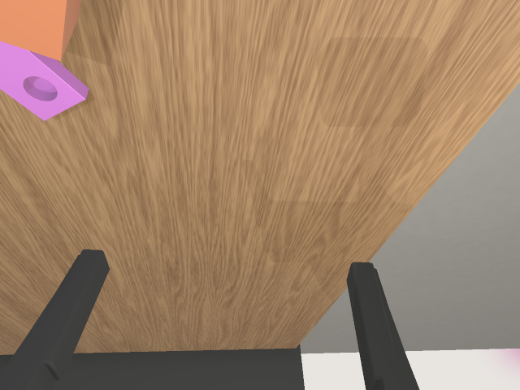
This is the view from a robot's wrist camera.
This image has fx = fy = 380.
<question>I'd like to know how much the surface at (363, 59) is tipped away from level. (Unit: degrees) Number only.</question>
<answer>0</answer>
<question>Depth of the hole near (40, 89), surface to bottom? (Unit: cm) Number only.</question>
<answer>1.0</answer>
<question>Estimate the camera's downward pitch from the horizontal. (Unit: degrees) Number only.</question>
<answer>35</answer>
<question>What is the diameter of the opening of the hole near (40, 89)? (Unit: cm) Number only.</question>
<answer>2.2</answer>
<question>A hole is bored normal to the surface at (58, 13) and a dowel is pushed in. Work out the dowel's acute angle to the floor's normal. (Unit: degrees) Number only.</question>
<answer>0</answer>
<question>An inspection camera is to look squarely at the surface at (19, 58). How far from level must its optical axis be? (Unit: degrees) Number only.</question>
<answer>90</answer>
